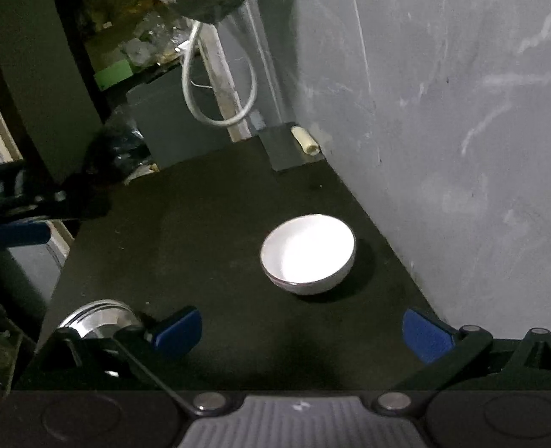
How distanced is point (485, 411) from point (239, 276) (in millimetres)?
305

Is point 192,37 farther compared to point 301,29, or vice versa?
point 192,37

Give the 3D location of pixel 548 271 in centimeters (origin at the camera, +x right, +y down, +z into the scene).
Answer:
(11.9, 2.1, 9.9)

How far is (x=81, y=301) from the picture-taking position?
1.252 feet

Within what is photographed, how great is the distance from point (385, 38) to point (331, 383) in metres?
0.250

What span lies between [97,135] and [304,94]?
1.717 m

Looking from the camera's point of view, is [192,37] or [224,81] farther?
[224,81]

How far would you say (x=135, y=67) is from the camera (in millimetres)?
1650

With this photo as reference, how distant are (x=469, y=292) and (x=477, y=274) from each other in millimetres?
22

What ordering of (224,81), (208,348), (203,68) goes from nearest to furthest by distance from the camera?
(208,348), (224,81), (203,68)

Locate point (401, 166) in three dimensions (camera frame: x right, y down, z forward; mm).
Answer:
(96, -45, 227)

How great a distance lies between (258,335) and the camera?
0.271 metres

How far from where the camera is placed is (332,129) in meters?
0.376

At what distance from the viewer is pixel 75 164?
169.7 cm

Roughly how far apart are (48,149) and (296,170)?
1.813 m

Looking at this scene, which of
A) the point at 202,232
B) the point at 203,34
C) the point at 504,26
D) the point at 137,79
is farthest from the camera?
the point at 137,79

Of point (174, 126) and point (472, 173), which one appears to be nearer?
point (472, 173)

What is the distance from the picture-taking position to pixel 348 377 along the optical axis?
0.217m

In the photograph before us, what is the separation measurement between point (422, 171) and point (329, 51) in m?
0.167

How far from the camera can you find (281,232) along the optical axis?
0.314 m

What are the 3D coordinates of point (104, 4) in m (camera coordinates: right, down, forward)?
(-1.119, -1.374, 1.420)

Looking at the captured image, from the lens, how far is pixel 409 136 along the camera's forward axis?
0.649 ft

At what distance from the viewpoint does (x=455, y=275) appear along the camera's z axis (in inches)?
7.50
